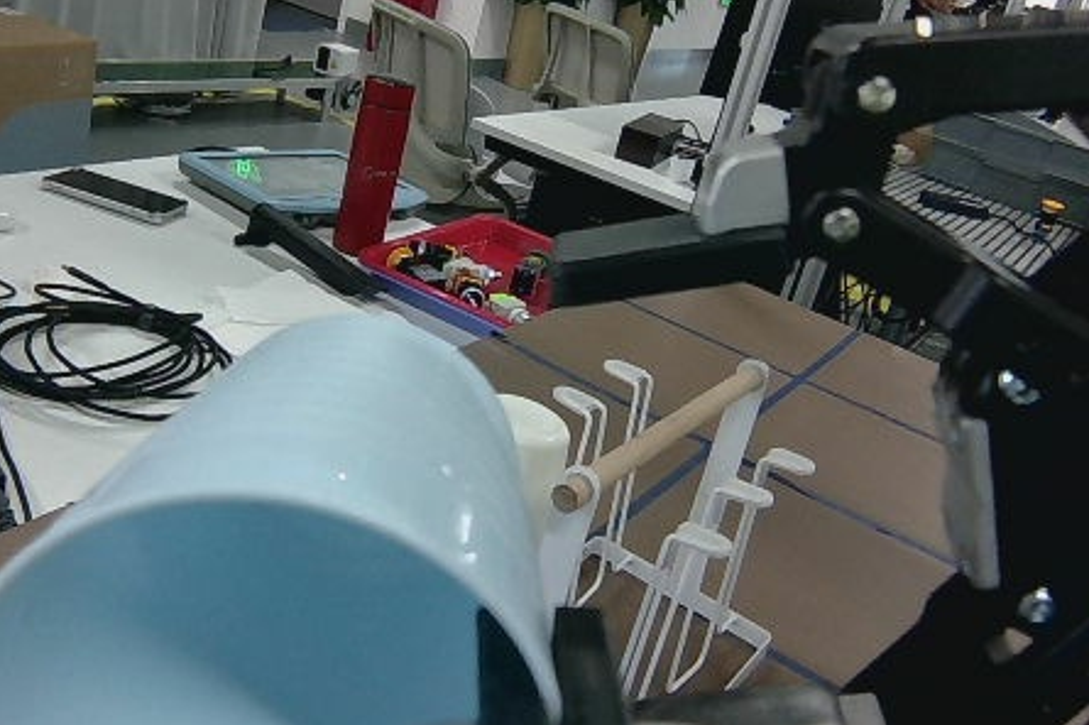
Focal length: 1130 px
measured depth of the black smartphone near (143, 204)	1.370 metres.
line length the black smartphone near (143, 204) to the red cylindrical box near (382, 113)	0.311 metres.
